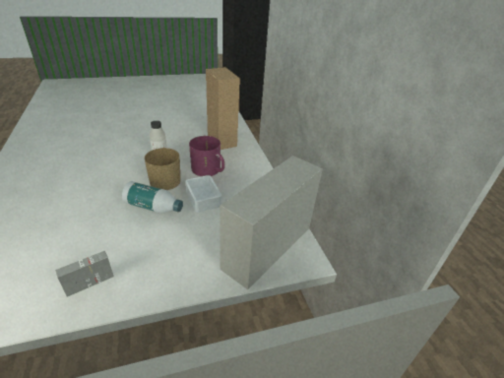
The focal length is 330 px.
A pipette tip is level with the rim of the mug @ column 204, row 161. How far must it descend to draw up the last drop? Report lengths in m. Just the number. 0.09
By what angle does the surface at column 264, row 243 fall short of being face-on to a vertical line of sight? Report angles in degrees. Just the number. 90
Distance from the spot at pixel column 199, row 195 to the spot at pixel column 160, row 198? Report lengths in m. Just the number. 0.12
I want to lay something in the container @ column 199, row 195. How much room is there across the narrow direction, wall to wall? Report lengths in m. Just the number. 0.06
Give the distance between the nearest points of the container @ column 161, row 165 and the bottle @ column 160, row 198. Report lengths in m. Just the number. 0.04
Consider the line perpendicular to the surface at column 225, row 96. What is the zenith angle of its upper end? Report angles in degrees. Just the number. 90
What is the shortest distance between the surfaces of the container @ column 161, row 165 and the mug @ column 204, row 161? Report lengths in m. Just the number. 0.04
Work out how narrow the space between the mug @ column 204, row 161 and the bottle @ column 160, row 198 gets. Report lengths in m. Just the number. 0.14
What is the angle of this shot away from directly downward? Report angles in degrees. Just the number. 53
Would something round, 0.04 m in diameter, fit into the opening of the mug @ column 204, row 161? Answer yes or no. Yes.
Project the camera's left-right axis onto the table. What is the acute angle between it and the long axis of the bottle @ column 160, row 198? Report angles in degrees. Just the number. 18
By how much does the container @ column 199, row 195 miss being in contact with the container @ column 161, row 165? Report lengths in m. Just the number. 0.03
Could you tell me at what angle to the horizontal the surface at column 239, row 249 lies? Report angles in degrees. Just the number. 90
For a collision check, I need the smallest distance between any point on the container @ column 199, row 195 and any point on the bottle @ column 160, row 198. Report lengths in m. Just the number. 0.03
